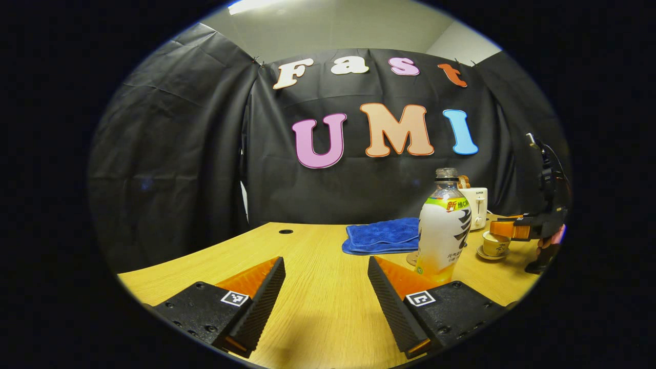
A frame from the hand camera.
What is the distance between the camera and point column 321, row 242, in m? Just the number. 0.460
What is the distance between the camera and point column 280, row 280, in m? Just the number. 0.121
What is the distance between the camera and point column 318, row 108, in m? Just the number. 0.803
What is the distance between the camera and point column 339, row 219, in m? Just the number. 0.781
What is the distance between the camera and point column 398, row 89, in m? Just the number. 0.736
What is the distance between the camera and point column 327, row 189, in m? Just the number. 0.794
